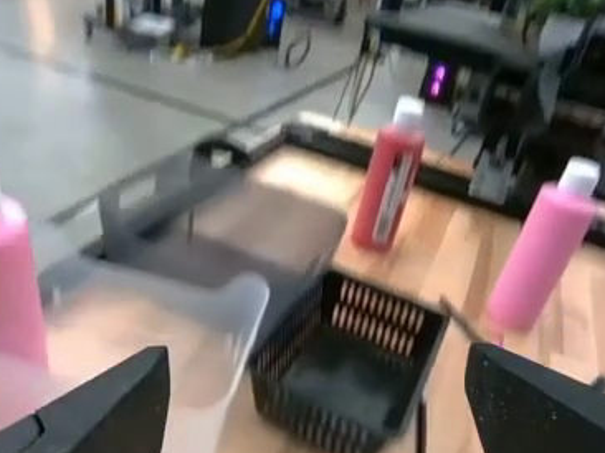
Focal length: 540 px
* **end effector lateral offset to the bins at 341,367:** right: 4.7 cm
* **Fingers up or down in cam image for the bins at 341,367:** down
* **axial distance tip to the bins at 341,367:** 29.1 cm
